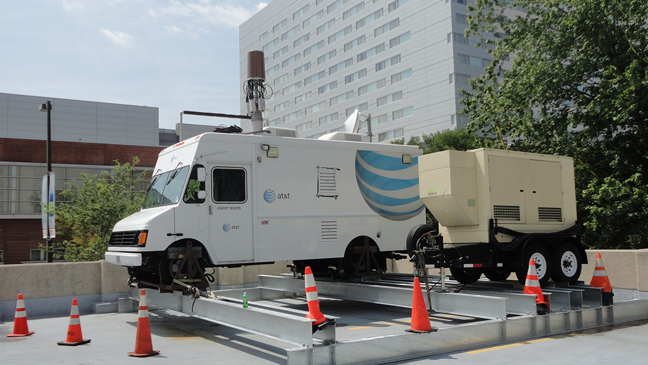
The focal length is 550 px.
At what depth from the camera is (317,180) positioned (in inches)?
450

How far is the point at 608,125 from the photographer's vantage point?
17.3 m

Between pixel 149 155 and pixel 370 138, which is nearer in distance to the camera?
pixel 370 138

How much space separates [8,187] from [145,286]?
29250mm

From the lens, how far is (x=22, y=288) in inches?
441

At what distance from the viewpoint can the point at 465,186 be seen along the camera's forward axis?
32.7 ft

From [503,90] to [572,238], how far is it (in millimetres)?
9845

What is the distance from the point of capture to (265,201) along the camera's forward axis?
1074cm

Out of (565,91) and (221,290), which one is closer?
(221,290)

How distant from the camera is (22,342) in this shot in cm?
850

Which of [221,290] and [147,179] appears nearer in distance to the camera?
[221,290]

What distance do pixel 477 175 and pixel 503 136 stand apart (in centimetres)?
1091

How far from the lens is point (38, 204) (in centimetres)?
3486

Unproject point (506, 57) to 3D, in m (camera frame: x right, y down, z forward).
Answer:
(6.84, -4.68, 20.95)

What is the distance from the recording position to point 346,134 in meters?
12.5

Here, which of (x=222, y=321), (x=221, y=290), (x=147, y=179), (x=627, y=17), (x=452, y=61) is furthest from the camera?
(x=452, y=61)

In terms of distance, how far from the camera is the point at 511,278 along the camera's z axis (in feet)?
47.2

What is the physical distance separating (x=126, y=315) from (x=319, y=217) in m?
4.67

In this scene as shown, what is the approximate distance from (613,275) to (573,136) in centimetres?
864

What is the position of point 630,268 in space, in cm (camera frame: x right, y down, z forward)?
(591, 166, 1081)

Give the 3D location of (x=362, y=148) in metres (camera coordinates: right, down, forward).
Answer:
(0.85, -0.75, 12.13)

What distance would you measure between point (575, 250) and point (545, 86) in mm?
8777

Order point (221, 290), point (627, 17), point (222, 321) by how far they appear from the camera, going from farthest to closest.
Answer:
point (627, 17) > point (221, 290) > point (222, 321)
